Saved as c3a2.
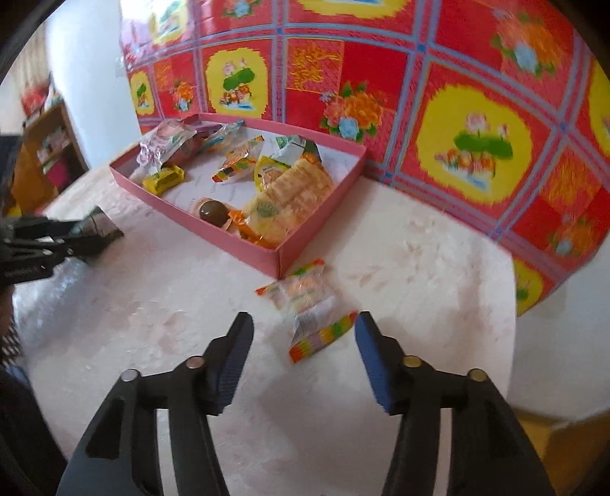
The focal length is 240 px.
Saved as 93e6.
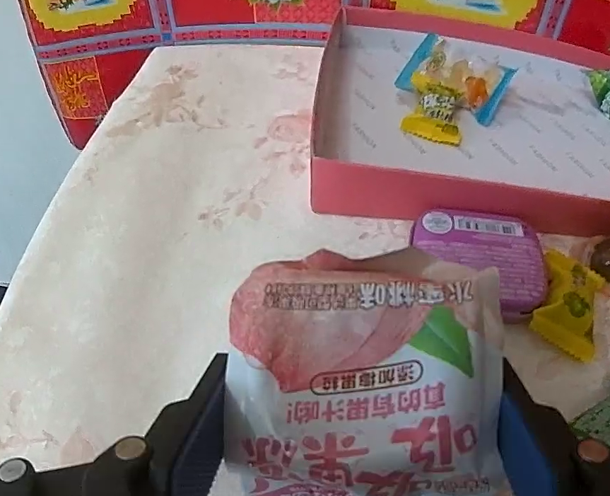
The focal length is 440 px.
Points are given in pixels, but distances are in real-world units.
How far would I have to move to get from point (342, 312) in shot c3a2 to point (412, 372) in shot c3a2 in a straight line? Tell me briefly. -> approx 8cm
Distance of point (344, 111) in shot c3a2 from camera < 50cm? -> yes
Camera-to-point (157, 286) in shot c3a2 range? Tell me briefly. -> Roughly 15cm.
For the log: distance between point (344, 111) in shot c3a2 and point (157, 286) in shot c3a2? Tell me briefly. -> Close to 24cm.
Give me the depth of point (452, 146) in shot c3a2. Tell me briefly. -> Approximately 17cm.
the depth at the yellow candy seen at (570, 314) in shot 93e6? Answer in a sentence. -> The yellow candy seen at (570, 314) in shot 93e6 sits about 14cm away.
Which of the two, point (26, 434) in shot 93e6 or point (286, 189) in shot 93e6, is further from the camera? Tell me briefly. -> Point (286, 189) in shot 93e6, I'd say.
